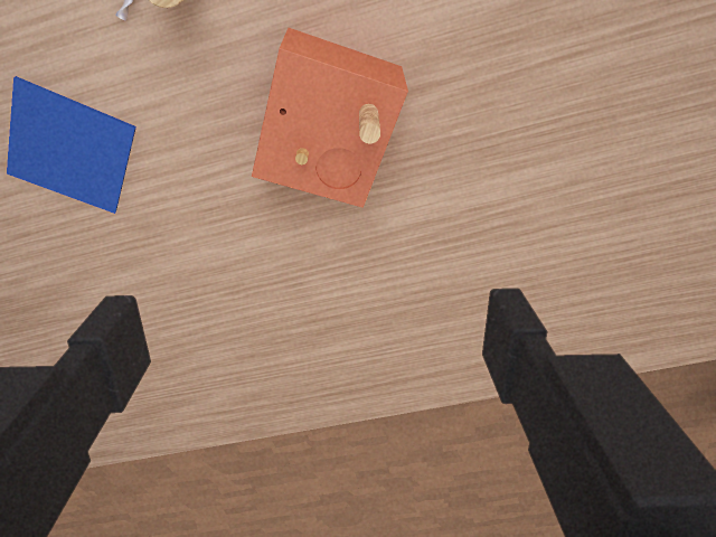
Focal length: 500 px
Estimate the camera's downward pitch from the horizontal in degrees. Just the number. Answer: 52
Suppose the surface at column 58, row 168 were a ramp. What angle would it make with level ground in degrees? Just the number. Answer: 0
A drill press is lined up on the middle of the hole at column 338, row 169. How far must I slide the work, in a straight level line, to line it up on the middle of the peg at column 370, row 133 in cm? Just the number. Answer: 4.9
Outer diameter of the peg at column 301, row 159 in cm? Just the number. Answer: 0.9
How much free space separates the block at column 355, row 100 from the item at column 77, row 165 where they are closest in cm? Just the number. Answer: 10.5
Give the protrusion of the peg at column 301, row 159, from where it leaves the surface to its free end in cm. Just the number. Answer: 1.0
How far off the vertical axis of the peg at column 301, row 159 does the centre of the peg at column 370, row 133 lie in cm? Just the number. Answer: 5.8
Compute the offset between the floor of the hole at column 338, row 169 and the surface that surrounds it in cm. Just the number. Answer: 0.3
